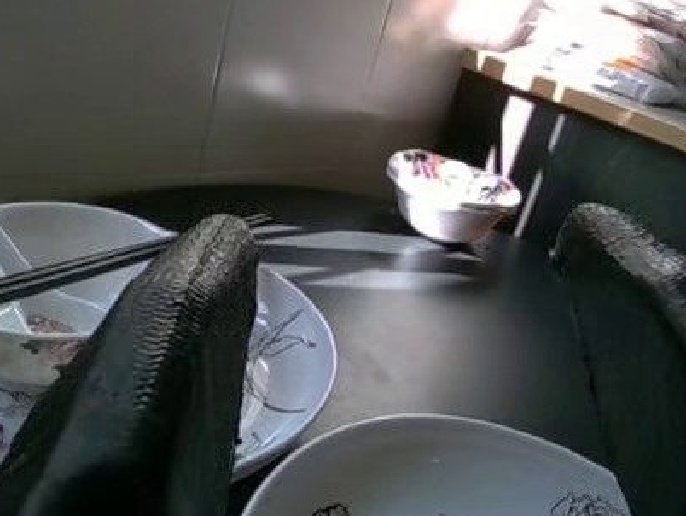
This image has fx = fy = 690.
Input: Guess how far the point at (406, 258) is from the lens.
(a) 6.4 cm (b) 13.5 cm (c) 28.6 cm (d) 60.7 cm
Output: d
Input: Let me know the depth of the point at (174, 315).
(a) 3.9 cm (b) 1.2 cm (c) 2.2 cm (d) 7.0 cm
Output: d
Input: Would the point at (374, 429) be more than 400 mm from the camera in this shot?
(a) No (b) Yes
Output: a
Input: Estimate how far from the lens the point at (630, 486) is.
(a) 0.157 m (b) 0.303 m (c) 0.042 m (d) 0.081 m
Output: d
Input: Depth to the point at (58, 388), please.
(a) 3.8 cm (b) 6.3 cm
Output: b
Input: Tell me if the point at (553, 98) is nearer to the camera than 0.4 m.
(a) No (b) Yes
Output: a
